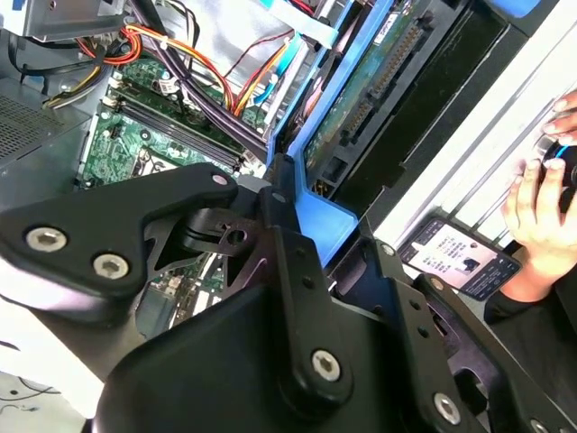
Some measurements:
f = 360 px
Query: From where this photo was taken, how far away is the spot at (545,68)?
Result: Its depth is about 362 mm.
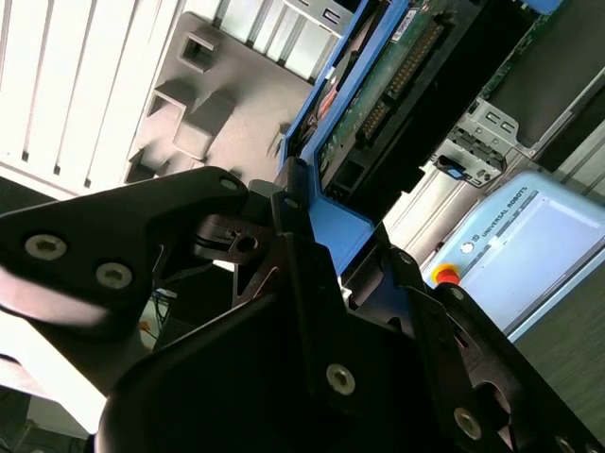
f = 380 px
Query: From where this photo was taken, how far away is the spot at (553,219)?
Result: Its depth is about 486 mm.
